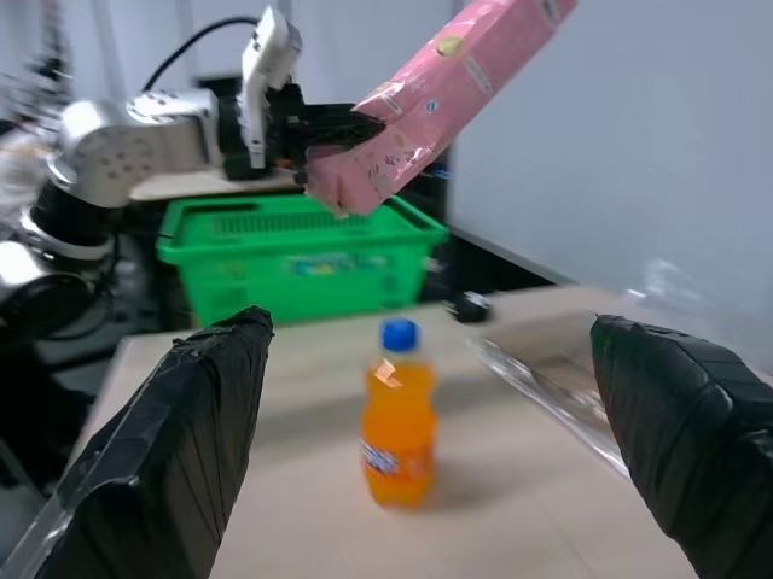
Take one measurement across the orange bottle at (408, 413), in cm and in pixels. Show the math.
True size ≈ 5.4 cm
Edges: (364, 411), (435, 415)
Size in pixels = √((435 - 364)² + (415 - 411)²) = 71 px
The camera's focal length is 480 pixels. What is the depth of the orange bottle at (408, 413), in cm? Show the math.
Distance = focal length × true size / size in pixels = 480 × 5.4 / 71 = 36.5 cm
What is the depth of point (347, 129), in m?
0.39
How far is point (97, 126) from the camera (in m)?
0.33
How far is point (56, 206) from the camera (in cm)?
35.4
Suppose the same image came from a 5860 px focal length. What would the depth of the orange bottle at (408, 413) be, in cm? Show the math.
Distance = focal length × true size / size in pixels = 5860 × 5.4 / 71 = 445.7 cm
